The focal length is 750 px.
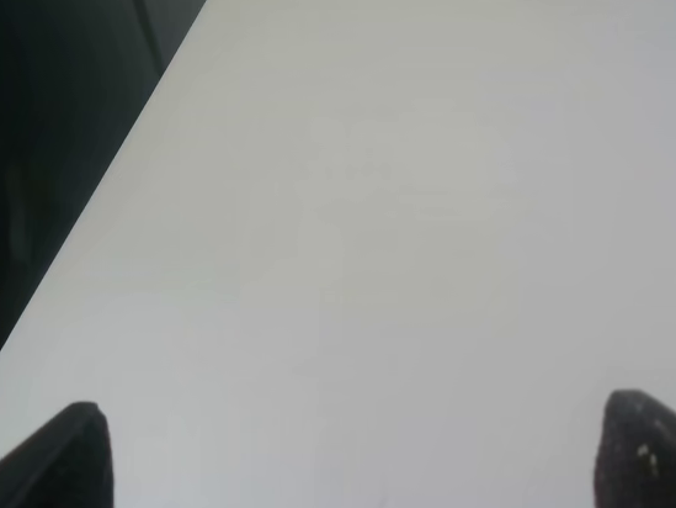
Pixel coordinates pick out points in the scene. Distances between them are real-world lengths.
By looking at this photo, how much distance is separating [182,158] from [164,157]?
13 millimetres

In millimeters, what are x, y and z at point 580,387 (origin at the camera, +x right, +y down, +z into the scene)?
(128, 71, 405)

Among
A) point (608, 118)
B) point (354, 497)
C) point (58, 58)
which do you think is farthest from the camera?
point (58, 58)

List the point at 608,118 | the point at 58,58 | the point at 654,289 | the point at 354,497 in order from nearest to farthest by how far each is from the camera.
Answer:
the point at 354,497 → the point at 654,289 → the point at 608,118 → the point at 58,58

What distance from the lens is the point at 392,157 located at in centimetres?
52.0

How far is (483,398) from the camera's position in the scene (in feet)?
1.320

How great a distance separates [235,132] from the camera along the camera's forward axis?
540mm

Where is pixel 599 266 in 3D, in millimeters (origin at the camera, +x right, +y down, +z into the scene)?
(156, 8, 455)

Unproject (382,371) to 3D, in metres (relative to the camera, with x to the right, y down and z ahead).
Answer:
(0.024, 0.065, 0.414)

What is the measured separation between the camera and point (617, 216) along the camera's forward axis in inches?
18.87

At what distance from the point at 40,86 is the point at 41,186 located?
0.134 meters

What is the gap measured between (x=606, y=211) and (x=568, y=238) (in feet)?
0.117

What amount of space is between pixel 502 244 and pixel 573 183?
0.240 feet

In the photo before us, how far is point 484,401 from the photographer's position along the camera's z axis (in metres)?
0.401

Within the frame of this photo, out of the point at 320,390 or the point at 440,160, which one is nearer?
the point at 320,390

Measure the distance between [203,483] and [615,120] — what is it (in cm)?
36.9

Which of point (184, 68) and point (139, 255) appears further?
point (184, 68)

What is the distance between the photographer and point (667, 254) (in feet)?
1.507

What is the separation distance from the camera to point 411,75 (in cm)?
57.4

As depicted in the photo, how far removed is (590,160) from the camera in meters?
0.511

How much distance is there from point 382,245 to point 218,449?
0.161 meters

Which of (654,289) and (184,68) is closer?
(654,289)

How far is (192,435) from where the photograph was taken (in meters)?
0.393
